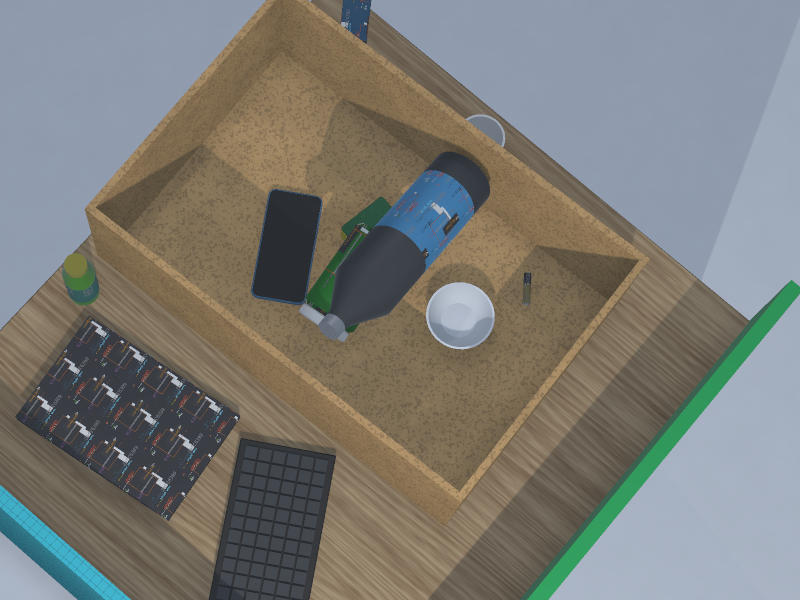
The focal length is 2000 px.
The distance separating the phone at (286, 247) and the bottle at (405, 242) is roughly 0.25 m.
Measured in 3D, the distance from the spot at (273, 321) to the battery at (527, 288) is 0.35 m.
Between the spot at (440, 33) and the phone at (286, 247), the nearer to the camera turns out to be the phone at (286, 247).
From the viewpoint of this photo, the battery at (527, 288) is 2.75 m away.
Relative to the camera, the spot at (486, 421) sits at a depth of 2.71 m.
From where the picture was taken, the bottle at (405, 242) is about 2.55 m away.
